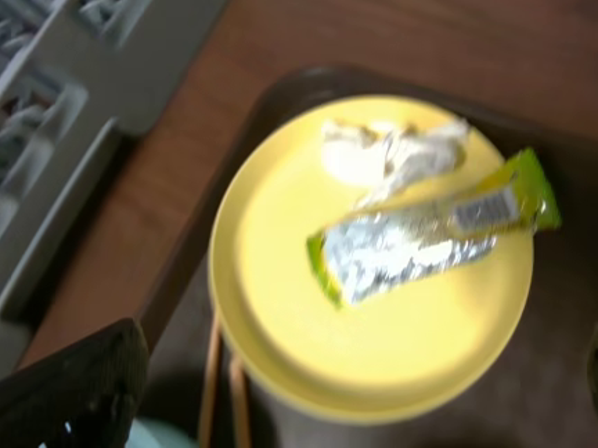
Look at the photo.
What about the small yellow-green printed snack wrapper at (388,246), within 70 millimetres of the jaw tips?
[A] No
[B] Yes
A
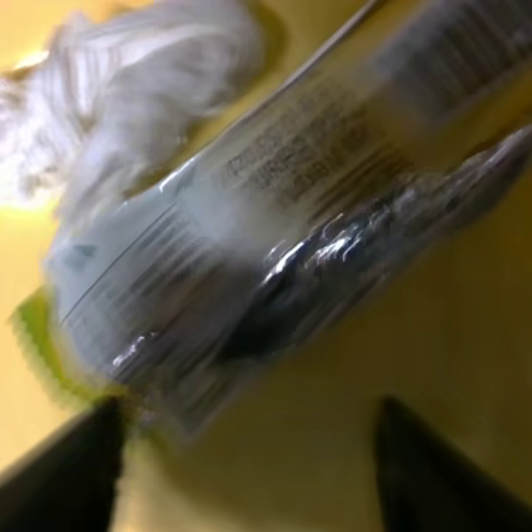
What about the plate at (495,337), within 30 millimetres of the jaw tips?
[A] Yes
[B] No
B
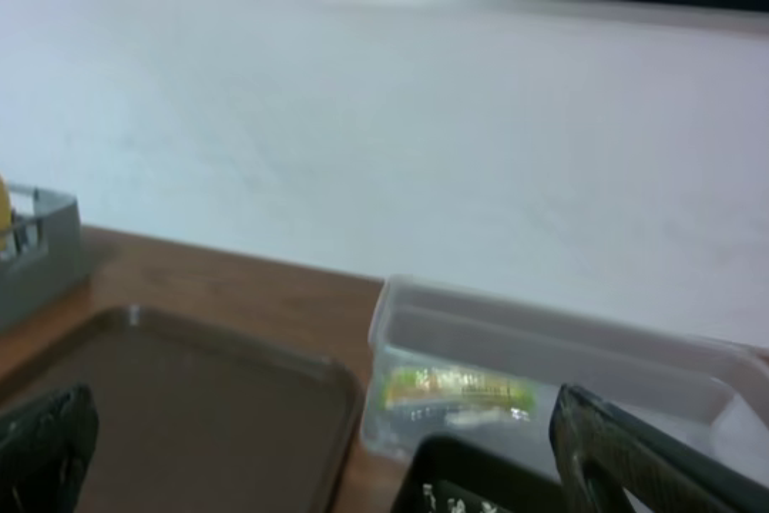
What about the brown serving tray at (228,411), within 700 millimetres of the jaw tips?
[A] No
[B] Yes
B
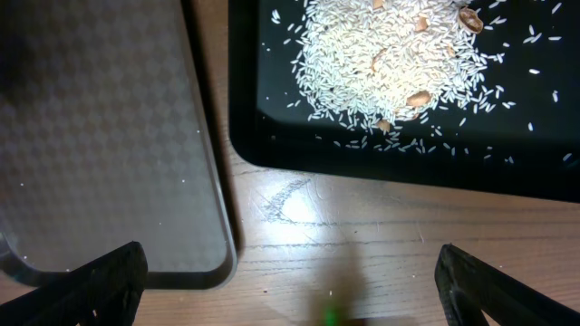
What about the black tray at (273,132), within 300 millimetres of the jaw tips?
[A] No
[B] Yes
B
